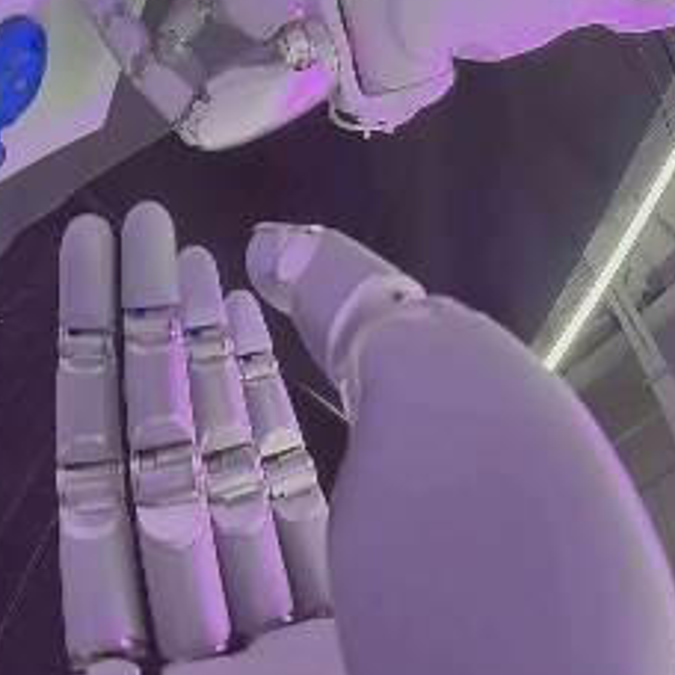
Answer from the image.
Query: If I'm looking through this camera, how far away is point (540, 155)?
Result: 98.5 cm
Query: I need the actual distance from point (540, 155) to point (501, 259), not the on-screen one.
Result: 26.4 cm
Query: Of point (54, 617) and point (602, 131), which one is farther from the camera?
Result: point (602, 131)
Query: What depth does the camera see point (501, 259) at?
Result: 108.2 cm
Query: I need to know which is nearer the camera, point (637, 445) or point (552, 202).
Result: point (552, 202)
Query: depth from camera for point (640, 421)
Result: 186.1 cm
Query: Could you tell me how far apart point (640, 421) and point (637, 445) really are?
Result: 12.2 cm
